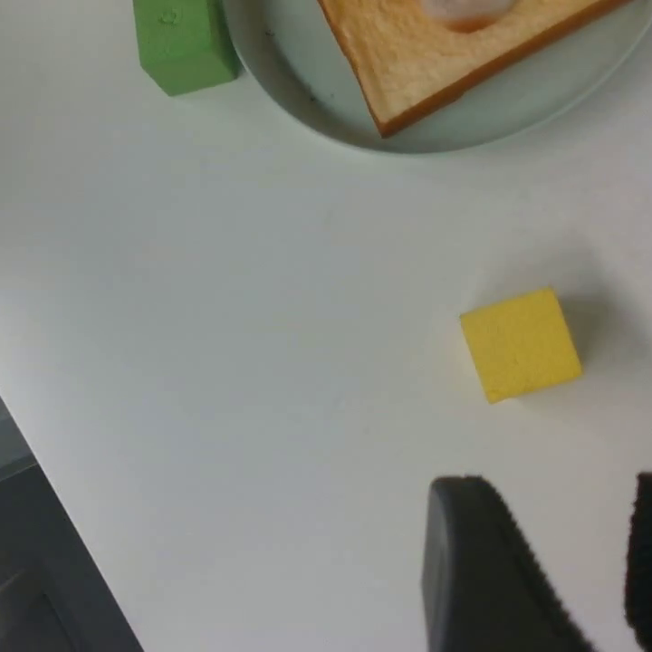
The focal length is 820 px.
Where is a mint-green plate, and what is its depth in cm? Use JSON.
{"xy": [281, 33], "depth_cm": 37.5}
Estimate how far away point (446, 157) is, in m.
0.35
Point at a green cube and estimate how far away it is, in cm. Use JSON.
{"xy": [188, 57], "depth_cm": 35.6}
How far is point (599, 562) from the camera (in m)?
0.32
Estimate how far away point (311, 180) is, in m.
0.37
